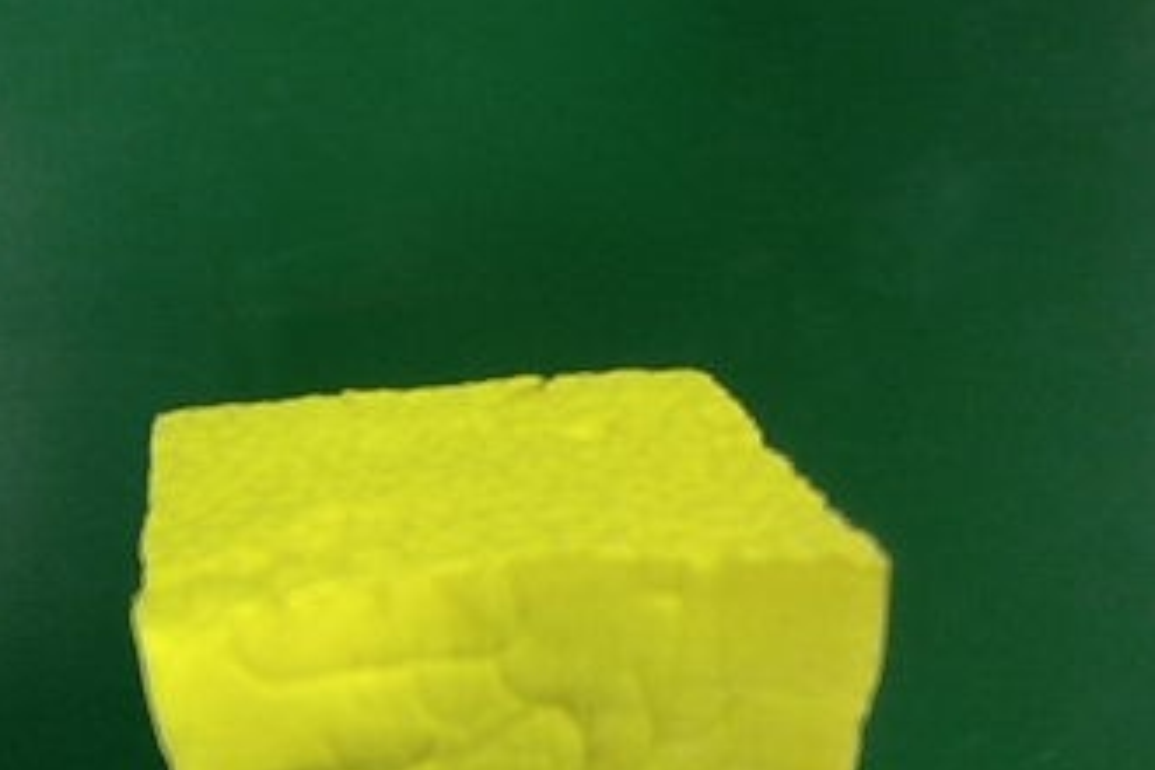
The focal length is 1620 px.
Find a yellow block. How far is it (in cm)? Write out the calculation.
Position in the image: (512, 656)
Edges: (159, 728), (859, 728)
Span in the image = 859 - 159 = 700 px
Real span ≈ 5.5 cm
Distance = focal length * real span / span in the image = 1620 * 5.5 / 700 = 12.7 cm
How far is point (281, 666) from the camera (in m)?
0.127
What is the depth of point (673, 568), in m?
0.126
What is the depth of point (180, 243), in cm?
21.6
